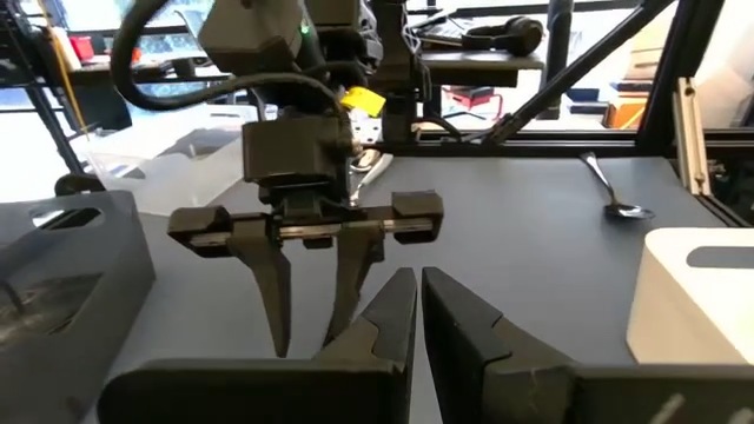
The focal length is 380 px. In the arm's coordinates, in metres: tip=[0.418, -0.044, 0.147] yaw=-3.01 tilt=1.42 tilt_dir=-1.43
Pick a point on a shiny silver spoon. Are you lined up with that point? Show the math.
Shiny silver spoon: pixel (619, 210)
Spot straight below the gripper: below the picture
Gap right in the picture ≈ 0.238 m
Gap up in the picture ≈ 0.271 m
Picture right, in the arm's axes = (cos(yaw), sin(yaw)) = (cos(-3.01), sin(-3.01)) = (-0.991, -0.131)
Picture up, in the arm's axes = (-sin(yaw), cos(yaw)) = (0.131, -0.991)
Move = gap right * picture right + gap up * picture up = 0.238 * (-0.991, -0.131) + 0.271 * (0.131, -0.991) = (-0.200, -0.300) m
Goal = tip + move = (0.418, -0.044) + (-0.200, -0.300) = (0.218, -0.344) m
Length of the move = sqrt((-0.200)^2 + (-0.300)^2) = 0.361 m
Lined up (within 0.02 m)? 0.361 >= 0.02, so no
